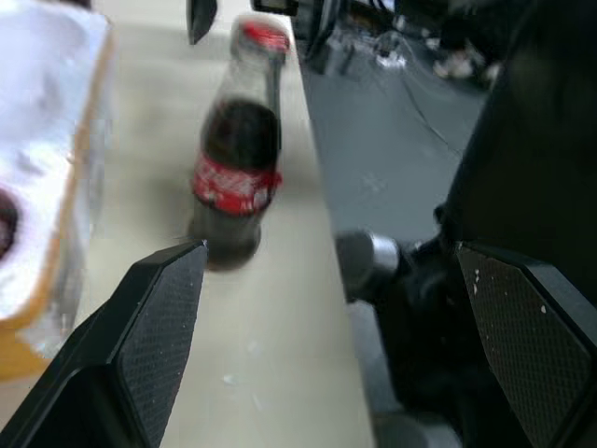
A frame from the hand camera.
Side to side, the width of the bottle at pixel (237,177) is about 1.8 in.
From the viewpoint of this photo, the bottle at pixel (237,177) is 8.3 in away.
